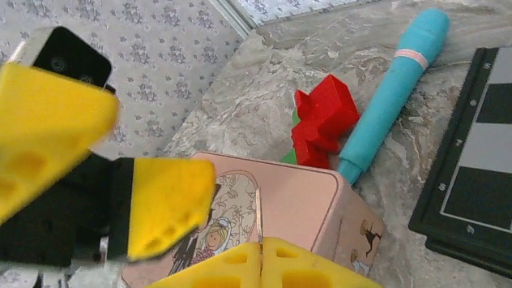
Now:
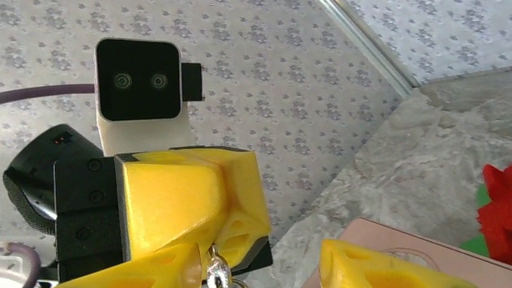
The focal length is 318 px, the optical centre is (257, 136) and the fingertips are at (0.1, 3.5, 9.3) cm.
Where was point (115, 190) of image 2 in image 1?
out of view
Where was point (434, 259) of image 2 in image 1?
[254, 174]
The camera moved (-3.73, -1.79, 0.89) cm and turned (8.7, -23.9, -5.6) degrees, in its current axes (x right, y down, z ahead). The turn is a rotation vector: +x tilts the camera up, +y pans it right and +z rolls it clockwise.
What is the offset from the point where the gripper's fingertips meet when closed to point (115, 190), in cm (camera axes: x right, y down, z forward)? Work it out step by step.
Match in image 1: out of view, so can't triangulate
Depth ≈ 15.0 cm
Right of the camera = (x - centre x) * depth / focal length = (115 - 257) * 15.0 / 318 = -6.7 cm
Down from the camera = (y - centre y) * depth / focal length = (190 - 136) * 15.0 / 318 = 2.5 cm
Offset = (right, down, depth) - fingertips = (-6.7, 2.5, 15.0) - (0.1, 3.5, 9.3) = (-6.8, -1.0, 5.7) cm
Between the fingers? no
